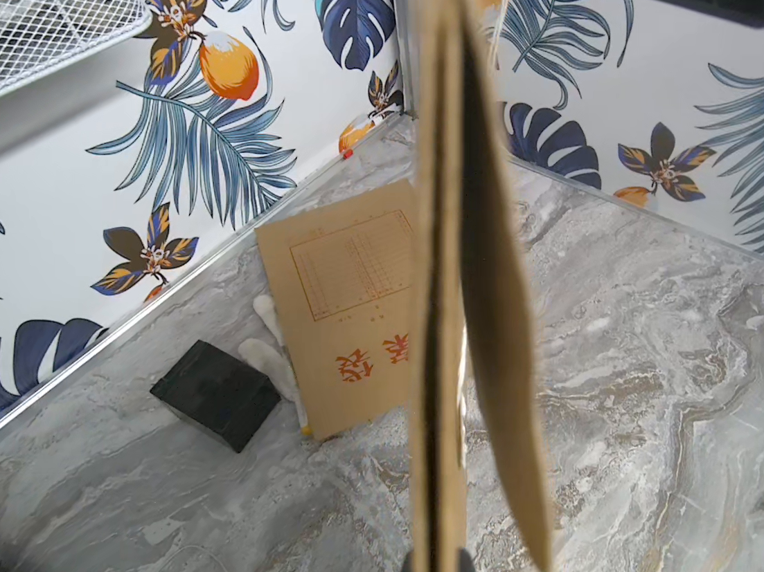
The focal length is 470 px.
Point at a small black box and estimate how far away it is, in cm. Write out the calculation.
Position in the image: (210, 386)
Edges: (176, 362), (263, 422)
Size in pixels = √((263 − 176)² + (422 − 362)²) = 106 px
Physical size ≈ 10.8 cm
Distance from the camera = focal length × physical size / size in pixels = 470 × 10.8 / 106 = 47.9 cm
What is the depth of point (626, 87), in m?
0.639
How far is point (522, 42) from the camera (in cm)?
69.4
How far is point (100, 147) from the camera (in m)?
0.485
